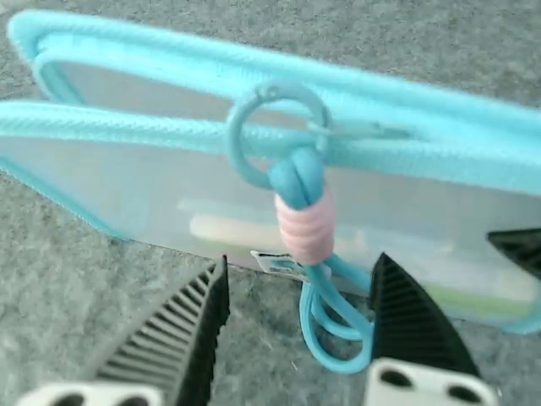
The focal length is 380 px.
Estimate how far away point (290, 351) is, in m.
0.181
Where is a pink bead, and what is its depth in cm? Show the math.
Position in the image: (302, 223)
Edges: (280, 231), (334, 225)
Size in the image = sqrt((334 - 280)**2 + (231 - 225)**2) = 54 px
Physical size ~ 1.4 cm
Distance = focal length * physical size / size in the image = 380 * 1.4 / 54 = 9.9 cm
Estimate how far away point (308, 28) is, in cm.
29.0
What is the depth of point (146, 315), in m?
0.093
